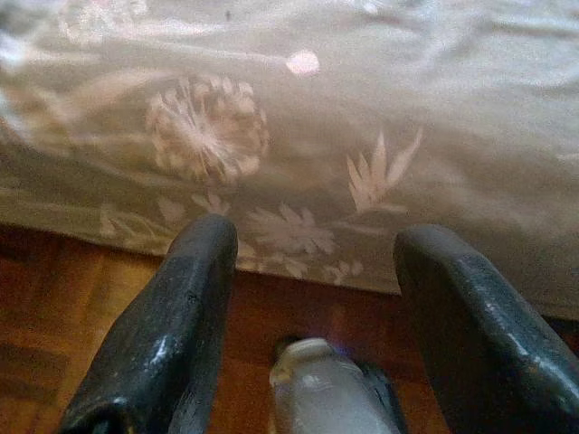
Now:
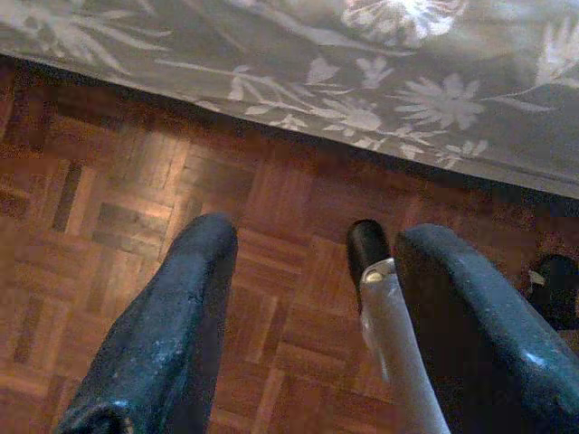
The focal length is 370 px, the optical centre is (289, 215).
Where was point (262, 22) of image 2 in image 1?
[88, 169]
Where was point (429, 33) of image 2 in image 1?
[241, 171]
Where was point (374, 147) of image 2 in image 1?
[260, 268]
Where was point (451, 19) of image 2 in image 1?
[258, 158]
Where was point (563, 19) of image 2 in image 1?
[358, 152]
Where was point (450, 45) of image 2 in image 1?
[265, 181]
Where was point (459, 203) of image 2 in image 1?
[382, 315]
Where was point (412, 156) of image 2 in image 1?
[299, 276]
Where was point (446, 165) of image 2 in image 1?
[334, 282]
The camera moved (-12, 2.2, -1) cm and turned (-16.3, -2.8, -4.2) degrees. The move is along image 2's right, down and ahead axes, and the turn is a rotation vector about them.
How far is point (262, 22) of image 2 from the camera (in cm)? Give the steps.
Match in image 1: (88, 169)
Lens distortion: small
With the camera's turn undone = (88, 169) rotated by (16.3, 2.8, 4.2) degrees = (103, 42)
Parallax in x = 103 - 262 = -159 px
Pixels from centre = 103 - 289 = -186 px
Depth = (focal length * move right - pixels from centre * move ahead) / parallax = (370 * (-12) - (-186) * (-1)) / (-159) = (-4440 - 186) / (-159) = -4626 / (-159) = 29.1 cm
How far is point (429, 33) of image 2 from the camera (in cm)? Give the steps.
Match in image 1: (241, 171)
Lens distortion: small
With the camera's turn undone = (241, 171) rotated by (16.3, 2.8, 4.2) degrees = (264, 55)
Parallax in x = 264 - 429 = -165 px
Pixels from centre = 264 - 289 = -25 px
Depth = (focal length * move right - pixels from centre * move ahead) / parallax = (370 * (-12) - (-25) * (-1)) / (-165) = (-4440 - 25) / (-165) = -4465 / (-165) = 27.1 cm
